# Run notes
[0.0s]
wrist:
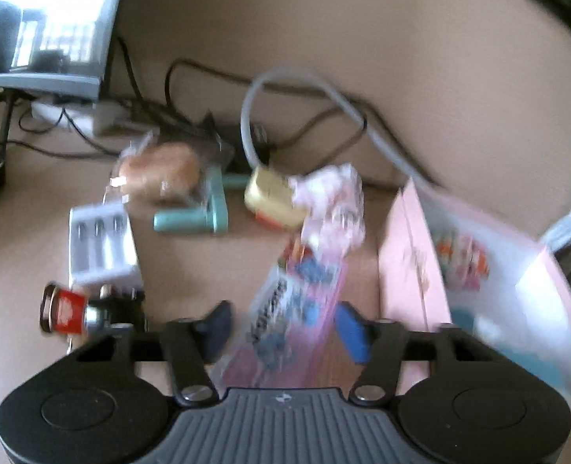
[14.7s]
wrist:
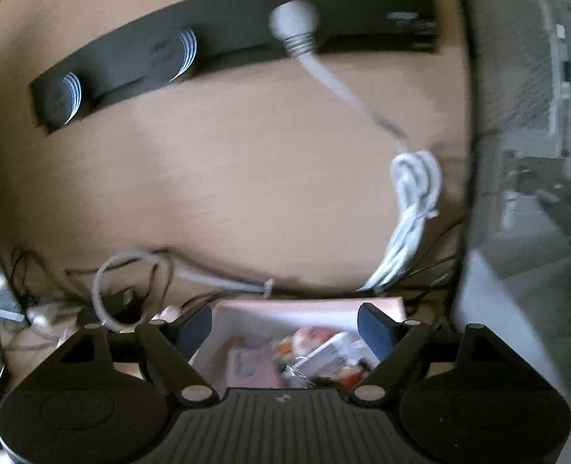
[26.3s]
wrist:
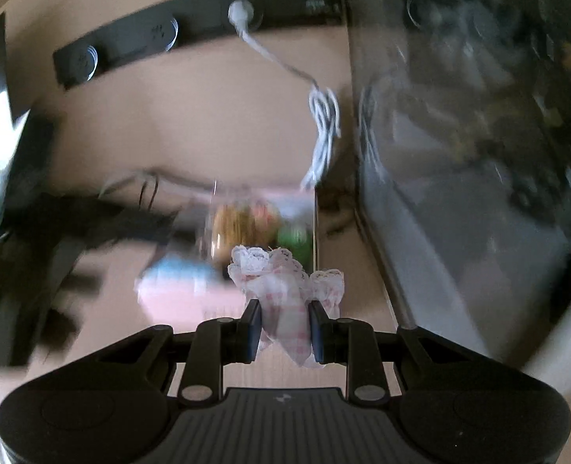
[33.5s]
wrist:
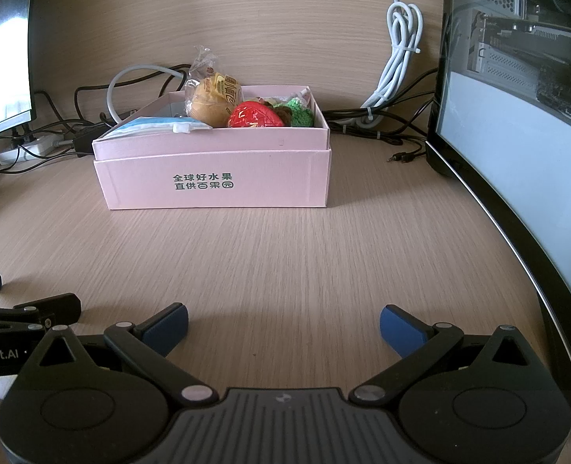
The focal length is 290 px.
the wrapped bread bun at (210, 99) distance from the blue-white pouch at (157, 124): 0.06m.
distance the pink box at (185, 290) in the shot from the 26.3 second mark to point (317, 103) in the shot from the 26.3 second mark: 0.30m.
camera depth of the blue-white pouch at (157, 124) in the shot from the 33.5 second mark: 0.20m.
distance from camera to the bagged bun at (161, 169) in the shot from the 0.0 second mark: 0.21m.
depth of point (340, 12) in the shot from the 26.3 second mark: 0.32m.
